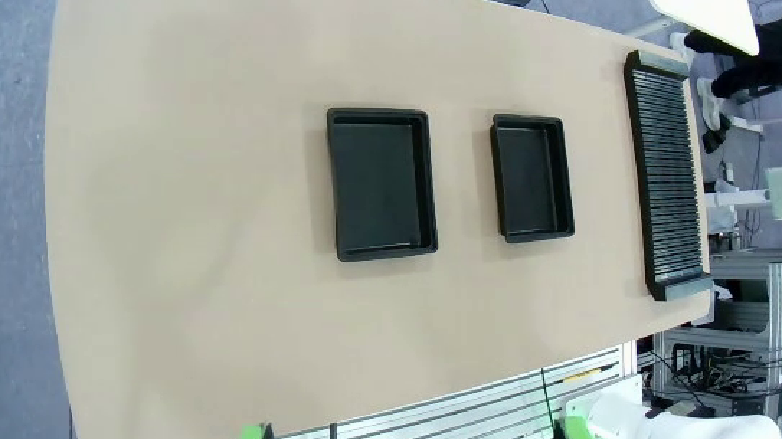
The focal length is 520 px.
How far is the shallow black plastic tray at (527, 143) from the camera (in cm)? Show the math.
Actual size ≈ 18.8 cm
Edge pixels: (524, 117), (538, 239)
Size in pixels = √((538 - 524)² + (239 - 117)²) = 123 px
Depth = focal length · actual size / size in pixels = 520 · 18.8 / 123 = 79.5 cm
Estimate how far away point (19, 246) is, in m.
1.117
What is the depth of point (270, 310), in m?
0.607
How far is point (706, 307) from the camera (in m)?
1.041
